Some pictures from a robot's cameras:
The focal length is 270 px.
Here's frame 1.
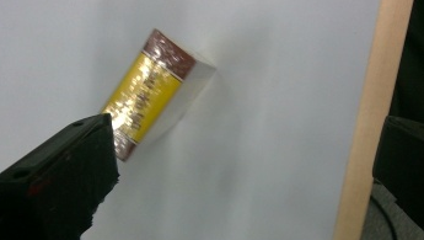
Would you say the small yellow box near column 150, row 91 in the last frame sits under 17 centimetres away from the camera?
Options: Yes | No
Yes
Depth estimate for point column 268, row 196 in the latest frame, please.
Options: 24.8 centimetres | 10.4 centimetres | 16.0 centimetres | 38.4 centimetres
24.8 centimetres
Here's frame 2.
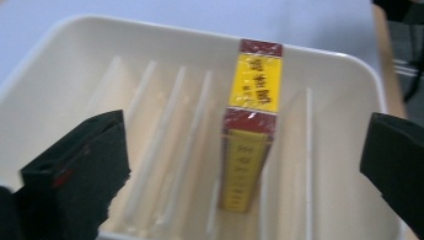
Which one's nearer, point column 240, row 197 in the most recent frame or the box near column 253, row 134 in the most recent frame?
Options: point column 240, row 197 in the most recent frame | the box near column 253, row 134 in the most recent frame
the box near column 253, row 134 in the most recent frame
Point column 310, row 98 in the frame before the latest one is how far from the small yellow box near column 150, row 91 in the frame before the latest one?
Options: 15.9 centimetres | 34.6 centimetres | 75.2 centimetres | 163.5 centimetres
15.9 centimetres
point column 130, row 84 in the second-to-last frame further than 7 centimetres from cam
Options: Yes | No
Yes
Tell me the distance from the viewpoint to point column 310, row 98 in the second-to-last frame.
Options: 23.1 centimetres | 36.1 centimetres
23.1 centimetres
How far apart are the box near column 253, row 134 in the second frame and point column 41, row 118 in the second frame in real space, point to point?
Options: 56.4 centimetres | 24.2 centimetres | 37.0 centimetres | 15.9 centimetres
15.9 centimetres
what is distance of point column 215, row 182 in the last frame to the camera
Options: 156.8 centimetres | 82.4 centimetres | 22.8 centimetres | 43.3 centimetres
22.8 centimetres
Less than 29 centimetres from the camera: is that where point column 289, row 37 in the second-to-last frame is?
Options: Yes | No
Yes
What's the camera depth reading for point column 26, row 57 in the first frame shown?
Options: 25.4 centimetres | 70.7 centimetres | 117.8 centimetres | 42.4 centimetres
25.4 centimetres
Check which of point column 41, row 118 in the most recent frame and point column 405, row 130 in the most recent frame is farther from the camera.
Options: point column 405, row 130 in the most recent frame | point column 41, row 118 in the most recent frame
point column 41, row 118 in the most recent frame
